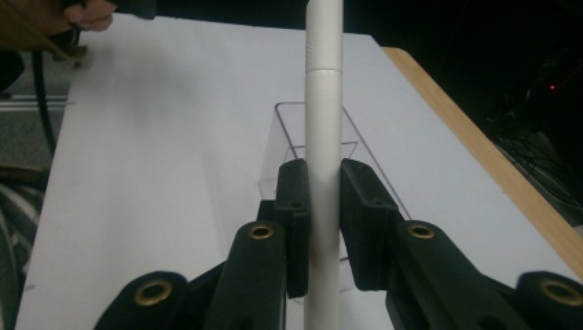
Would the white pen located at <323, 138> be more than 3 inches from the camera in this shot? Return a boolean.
true
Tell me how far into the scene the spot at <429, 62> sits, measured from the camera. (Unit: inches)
57.7
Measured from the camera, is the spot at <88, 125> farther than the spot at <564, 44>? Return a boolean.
false
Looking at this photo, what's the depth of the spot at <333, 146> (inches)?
3.8
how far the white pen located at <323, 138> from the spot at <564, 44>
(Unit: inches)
81.5
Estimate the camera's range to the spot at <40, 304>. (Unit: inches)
7.9
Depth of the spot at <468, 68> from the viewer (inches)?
61.8
